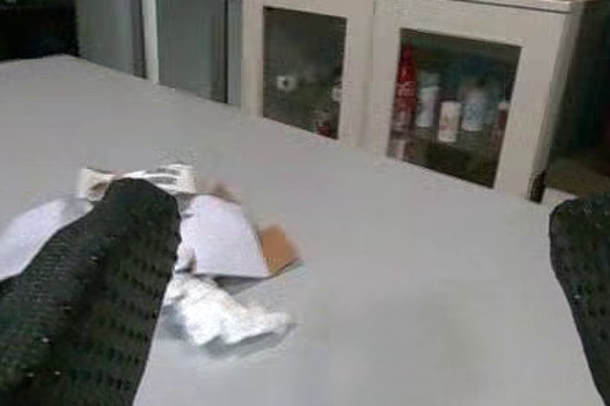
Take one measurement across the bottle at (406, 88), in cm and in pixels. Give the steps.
Real span: about 16.9 cm
Edges: (401, 132), (411, 51)
Apparent span = sqrt((411 - 401)^2 + (132 - 51)^2) = 82 px
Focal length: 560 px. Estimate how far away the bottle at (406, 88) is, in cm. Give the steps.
Distance = focal length * real span / apparent span = 560 * 16.9 / 82 = 115.4 cm
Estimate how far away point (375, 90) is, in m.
1.158
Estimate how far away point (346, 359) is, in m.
0.353
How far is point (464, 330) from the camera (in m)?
0.388
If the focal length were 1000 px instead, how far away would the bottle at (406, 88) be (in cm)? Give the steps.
Distance = focal length * real span / apparent span = 1000 * 16.9 / 82 = 206.1 cm
